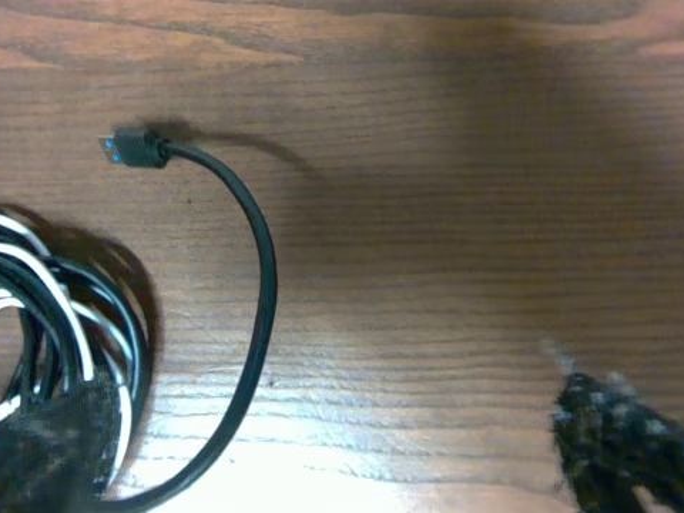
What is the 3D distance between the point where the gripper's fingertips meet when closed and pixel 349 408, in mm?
86

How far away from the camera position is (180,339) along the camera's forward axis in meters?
0.18

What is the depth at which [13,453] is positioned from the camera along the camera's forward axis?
0.224ft

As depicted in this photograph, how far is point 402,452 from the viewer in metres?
0.18

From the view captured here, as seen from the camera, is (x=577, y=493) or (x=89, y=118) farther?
(x=89, y=118)

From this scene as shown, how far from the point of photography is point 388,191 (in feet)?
0.61

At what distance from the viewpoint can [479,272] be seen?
7.21 inches

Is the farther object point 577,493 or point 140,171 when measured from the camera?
point 140,171

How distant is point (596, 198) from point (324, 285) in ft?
0.37

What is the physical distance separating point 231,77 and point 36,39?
0.09 m

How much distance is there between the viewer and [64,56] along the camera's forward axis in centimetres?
18.8

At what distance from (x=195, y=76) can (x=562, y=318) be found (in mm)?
176

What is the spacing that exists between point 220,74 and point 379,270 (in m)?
0.10

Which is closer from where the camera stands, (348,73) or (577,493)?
(577,493)

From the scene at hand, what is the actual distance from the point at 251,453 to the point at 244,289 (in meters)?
0.06

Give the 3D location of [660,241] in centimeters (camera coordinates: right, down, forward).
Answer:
(12.5, -0.6, 18.6)

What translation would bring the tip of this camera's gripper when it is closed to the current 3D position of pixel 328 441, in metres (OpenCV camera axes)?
(-0.001, 0.036, 0.081)

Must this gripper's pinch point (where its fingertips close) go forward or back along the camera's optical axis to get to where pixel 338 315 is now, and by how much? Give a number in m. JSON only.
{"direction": "forward", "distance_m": 0.085}

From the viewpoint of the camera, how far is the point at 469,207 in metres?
0.19

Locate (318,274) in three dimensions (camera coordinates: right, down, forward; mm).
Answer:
(-9, 7, 182)

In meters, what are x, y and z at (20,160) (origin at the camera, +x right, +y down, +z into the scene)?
(-0.133, -0.040, 0.183)

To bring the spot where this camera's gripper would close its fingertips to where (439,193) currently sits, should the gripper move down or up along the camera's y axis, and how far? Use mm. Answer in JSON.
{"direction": "up", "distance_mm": 60}

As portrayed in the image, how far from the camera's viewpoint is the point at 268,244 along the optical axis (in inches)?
6.75

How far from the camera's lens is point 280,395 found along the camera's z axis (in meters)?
0.18

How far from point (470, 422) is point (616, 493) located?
111 millimetres
